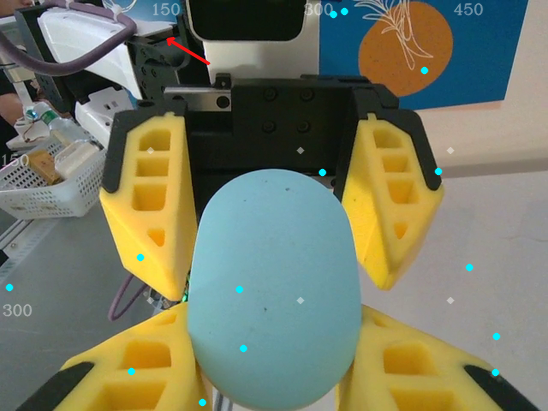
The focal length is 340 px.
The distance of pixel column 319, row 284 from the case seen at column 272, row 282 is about 1 centimetre.
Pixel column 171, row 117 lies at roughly 12 centimetres from the camera.
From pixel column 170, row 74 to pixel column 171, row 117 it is 13 centimetres.
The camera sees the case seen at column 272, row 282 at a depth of 7 centimetres.
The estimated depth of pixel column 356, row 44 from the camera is 59 centimetres.
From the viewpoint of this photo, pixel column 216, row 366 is 6 centimetres away.
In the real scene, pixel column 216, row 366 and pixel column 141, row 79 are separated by 25 centimetres, point to point.
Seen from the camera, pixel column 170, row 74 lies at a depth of 23 centimetres.
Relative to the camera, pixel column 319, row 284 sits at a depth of 7 centimetres.
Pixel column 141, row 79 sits 26 centimetres from the camera.
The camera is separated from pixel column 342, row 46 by 60 centimetres.
